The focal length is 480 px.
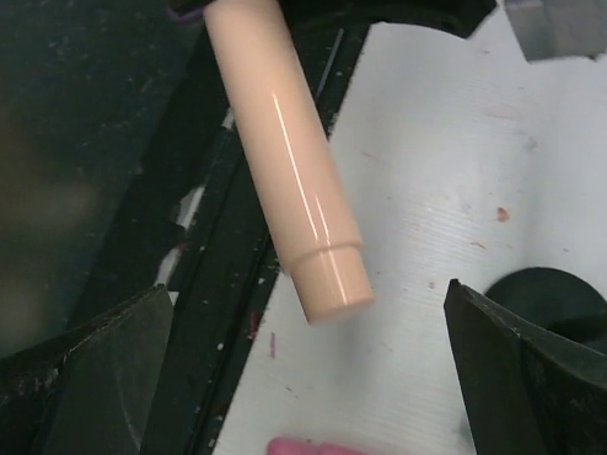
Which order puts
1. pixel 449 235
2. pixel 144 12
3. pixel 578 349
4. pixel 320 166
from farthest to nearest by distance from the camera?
1. pixel 144 12
2. pixel 449 235
3. pixel 320 166
4. pixel 578 349

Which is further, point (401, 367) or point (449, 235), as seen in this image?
point (449, 235)

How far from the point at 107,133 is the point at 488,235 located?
339mm

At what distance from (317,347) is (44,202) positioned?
259mm

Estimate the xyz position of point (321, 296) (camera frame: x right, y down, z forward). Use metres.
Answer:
(0.006, 0.023, 0.163)

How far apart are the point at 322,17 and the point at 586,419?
194 mm

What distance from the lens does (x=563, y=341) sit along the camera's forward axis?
96 mm

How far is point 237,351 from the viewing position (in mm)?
369

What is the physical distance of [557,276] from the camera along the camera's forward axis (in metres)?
0.36

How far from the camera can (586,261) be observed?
0.38 m

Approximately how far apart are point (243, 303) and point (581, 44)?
0.985 feet

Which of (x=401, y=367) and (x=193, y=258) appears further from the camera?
(x=193, y=258)

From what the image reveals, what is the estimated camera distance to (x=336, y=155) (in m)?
0.42

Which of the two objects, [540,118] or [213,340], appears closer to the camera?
[213,340]

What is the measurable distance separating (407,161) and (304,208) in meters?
0.26

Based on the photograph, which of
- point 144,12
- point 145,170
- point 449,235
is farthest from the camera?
point 144,12

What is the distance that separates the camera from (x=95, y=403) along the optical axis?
103 millimetres

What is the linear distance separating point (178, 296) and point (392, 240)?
0.18 metres

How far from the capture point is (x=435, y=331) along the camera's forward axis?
36.4cm

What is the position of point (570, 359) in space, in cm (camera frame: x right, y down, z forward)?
(4.9, 2.4, 8.5)

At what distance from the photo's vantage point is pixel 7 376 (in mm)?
84

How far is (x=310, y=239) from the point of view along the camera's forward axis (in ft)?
0.55

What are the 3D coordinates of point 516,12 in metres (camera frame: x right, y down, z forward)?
(0.055, -0.056, 0.122)
